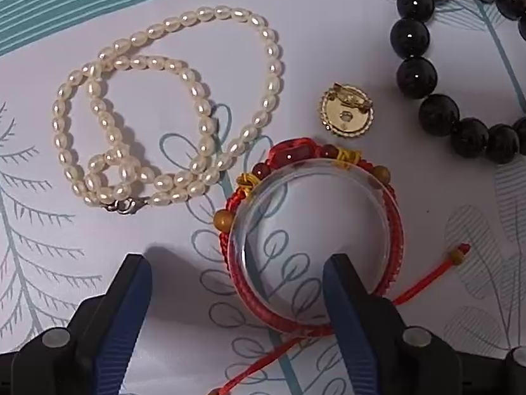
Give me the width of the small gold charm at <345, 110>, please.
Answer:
~2.0 centimetres
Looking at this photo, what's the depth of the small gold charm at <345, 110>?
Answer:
~12.9 centimetres
